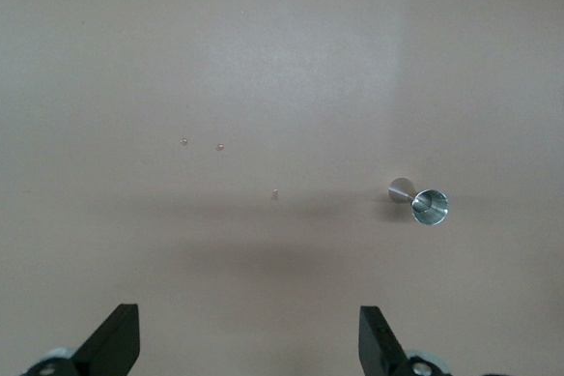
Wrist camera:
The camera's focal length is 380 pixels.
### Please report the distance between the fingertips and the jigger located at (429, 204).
42 cm

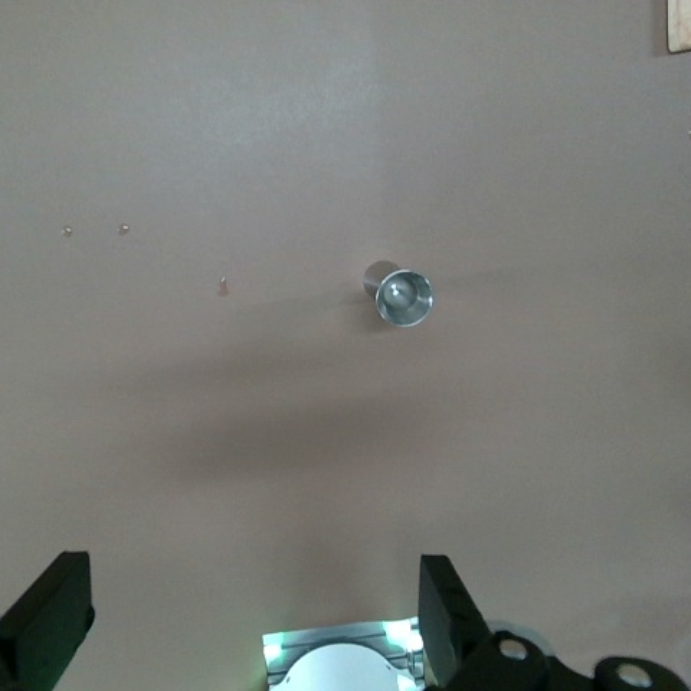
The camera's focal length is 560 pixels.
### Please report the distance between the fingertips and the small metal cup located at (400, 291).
44 cm

